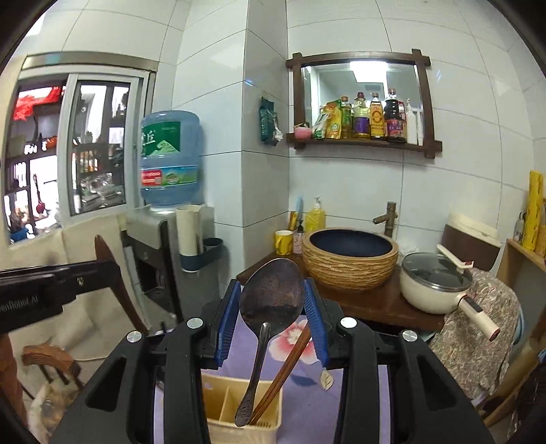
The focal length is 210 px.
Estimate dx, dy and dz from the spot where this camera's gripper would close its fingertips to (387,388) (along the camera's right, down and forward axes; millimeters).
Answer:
(232, 286, 158)

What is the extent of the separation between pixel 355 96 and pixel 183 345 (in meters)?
1.13

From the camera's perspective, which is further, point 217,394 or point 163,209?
point 163,209

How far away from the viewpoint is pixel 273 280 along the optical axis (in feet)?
0.38

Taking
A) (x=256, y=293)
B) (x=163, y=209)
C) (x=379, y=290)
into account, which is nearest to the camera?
(x=256, y=293)

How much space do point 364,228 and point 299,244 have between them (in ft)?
1.11

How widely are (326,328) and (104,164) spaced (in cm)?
113.8

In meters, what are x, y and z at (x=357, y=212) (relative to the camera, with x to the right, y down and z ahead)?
(0.417, -0.088, 0.973)

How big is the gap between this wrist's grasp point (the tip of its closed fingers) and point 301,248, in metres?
0.88

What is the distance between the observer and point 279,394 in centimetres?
19.4

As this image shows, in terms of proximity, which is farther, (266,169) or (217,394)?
(266,169)

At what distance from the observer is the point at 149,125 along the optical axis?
0.62 metres

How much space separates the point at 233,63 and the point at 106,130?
69.0cm

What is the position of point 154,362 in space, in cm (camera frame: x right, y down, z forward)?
(-4.8, 5.4, 6.3)

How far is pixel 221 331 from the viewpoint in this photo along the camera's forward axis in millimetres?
77

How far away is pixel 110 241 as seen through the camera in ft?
2.46

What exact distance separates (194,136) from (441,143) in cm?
107.7

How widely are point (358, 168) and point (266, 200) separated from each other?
474 millimetres

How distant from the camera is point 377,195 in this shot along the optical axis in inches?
35.61

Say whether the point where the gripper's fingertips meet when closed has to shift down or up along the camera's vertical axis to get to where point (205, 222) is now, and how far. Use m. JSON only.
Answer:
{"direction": "up", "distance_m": 0.067}

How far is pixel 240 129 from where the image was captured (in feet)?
2.38

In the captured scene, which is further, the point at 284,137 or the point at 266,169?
the point at 284,137

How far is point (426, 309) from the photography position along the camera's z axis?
1.603 feet

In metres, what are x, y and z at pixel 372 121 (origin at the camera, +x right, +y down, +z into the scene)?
(0.437, -0.476, 0.756)

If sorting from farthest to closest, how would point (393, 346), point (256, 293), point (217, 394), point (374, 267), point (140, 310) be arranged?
point (140, 310)
point (374, 267)
point (217, 394)
point (256, 293)
point (393, 346)

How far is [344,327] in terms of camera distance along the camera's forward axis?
0.07 meters

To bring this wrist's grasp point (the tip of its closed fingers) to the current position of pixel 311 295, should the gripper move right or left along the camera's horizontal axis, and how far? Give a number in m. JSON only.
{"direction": "right", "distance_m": 0.019}
